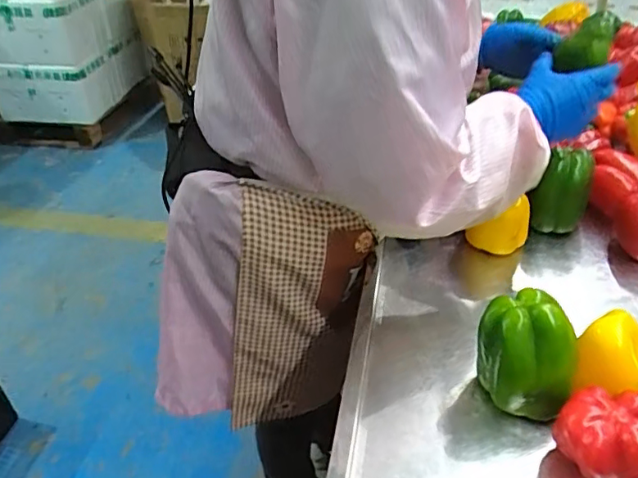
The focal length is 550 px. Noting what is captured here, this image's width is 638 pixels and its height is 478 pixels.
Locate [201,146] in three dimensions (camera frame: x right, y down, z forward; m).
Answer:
(-0.160, -0.126, 0.757)

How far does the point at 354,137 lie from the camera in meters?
0.628

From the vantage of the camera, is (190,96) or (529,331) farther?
(190,96)

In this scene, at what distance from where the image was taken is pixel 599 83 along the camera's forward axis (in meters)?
0.700

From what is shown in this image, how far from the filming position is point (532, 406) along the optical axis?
0.562 m

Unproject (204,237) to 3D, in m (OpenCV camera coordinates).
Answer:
(-0.156, -0.002, 0.753)

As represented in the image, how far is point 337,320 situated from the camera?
2.761 feet

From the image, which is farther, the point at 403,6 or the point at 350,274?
the point at 350,274

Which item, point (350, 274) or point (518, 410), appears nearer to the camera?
point (518, 410)

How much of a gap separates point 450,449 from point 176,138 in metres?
0.559

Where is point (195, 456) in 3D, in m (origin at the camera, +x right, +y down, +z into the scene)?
(-0.337, 0.592, 1.511)

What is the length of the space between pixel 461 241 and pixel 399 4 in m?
0.414

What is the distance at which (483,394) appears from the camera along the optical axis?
621 millimetres

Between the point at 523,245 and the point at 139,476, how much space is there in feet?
3.799

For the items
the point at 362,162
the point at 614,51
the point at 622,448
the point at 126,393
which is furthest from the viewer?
the point at 126,393

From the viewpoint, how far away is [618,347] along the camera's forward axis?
53.8 cm

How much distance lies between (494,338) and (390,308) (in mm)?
310

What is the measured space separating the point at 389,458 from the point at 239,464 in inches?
41.41

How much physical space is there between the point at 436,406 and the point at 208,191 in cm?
38.7

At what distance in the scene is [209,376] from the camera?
913 mm

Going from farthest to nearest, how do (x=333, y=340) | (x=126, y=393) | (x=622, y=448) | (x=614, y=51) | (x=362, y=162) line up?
(x=126, y=393), (x=614, y=51), (x=333, y=340), (x=362, y=162), (x=622, y=448)

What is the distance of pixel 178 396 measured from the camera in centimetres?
92.2

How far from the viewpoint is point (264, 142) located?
0.644 metres
